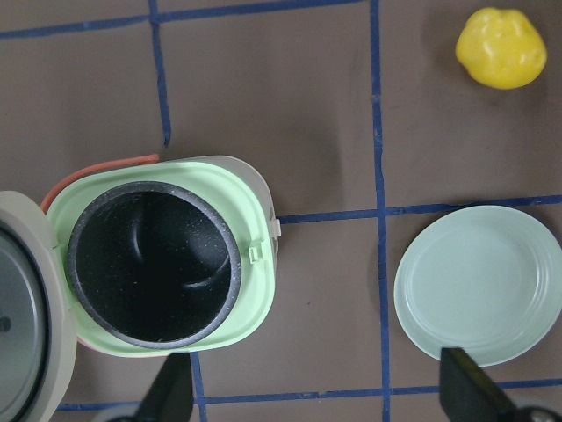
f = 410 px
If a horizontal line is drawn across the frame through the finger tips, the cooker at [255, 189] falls above it.
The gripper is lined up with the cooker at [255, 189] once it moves 0.04 meters to the left and 0.06 meters up.
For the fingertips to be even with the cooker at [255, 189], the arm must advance 0.20 meters.
